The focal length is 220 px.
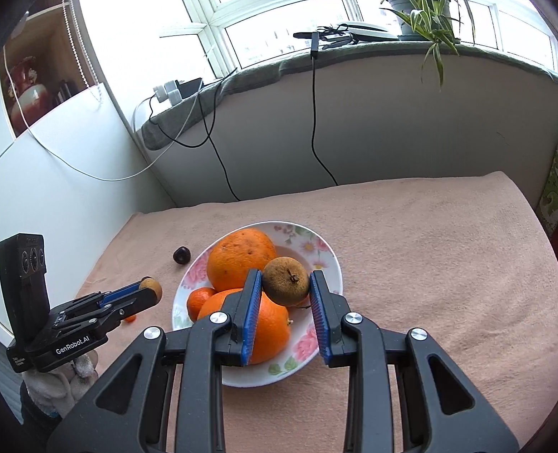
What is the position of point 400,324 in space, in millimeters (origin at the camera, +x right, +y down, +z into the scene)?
(103, 84, 154)

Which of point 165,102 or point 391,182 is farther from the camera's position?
point 165,102

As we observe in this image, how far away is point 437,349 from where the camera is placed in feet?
0.177

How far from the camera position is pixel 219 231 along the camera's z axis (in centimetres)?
33.3

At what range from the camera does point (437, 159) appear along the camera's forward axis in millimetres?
355

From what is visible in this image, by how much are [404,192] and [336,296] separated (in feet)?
0.744

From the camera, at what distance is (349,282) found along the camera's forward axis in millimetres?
203

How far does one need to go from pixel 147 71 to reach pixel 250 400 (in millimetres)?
857

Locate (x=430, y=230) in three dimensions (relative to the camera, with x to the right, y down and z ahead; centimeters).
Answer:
(17.0, 0.5, 20.4)

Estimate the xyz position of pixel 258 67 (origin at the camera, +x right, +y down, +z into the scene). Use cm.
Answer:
(-4.0, -29.7, 33.3)

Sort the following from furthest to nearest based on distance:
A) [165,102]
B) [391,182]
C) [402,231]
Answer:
[165,102], [391,182], [402,231]

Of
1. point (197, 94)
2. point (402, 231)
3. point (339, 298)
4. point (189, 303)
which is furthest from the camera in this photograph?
point (197, 94)

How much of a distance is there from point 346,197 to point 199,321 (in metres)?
0.260

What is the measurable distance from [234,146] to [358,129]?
0.864ft

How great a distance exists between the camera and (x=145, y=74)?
49.3 cm

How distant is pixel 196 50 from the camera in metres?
0.792

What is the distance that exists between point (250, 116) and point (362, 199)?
275 mm

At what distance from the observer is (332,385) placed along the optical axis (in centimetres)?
13.7

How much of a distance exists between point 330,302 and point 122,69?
0.775m

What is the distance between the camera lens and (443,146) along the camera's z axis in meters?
0.332

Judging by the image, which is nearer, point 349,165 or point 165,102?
point 349,165

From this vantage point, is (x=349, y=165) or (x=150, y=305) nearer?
(x=150, y=305)

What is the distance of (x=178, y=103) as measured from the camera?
16.43 inches
